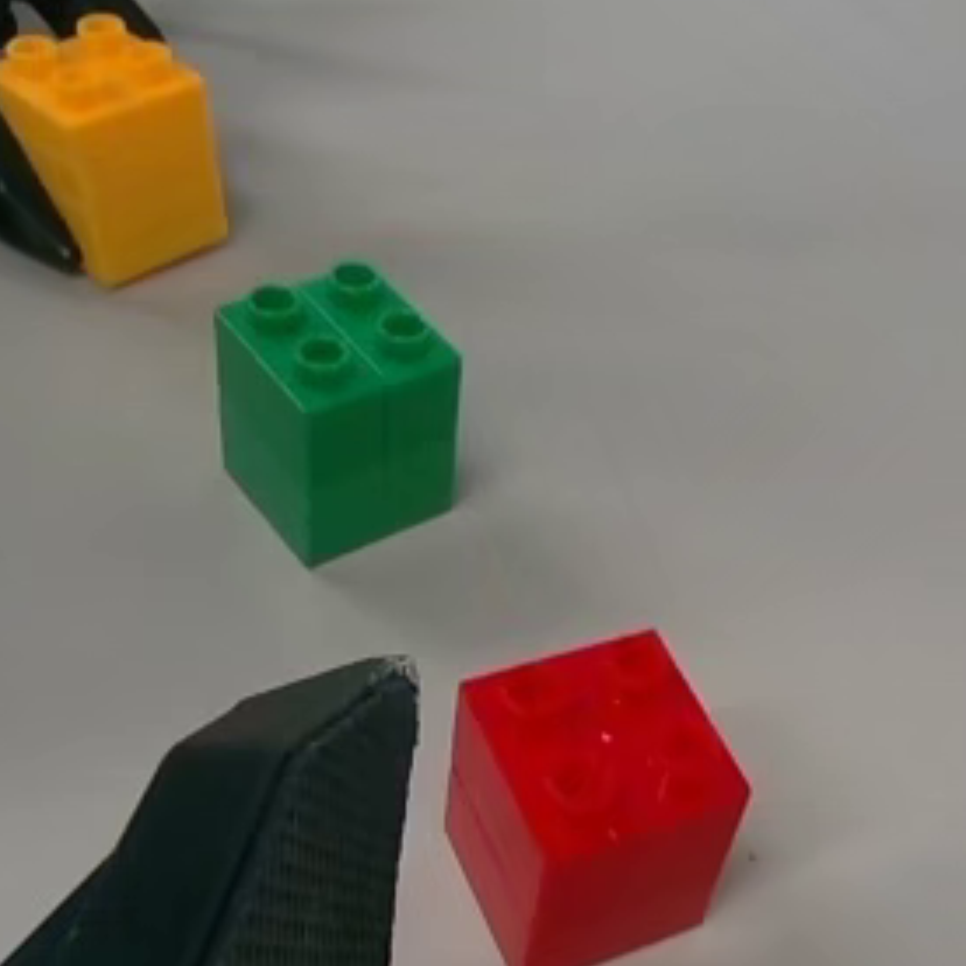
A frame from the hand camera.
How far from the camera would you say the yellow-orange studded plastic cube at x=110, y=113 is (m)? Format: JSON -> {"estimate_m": 0.254}
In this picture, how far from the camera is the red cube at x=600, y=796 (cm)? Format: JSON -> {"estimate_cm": 17.3}
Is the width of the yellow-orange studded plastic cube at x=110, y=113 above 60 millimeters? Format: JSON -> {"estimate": false}
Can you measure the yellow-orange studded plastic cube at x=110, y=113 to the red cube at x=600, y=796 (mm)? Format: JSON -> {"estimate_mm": 168}
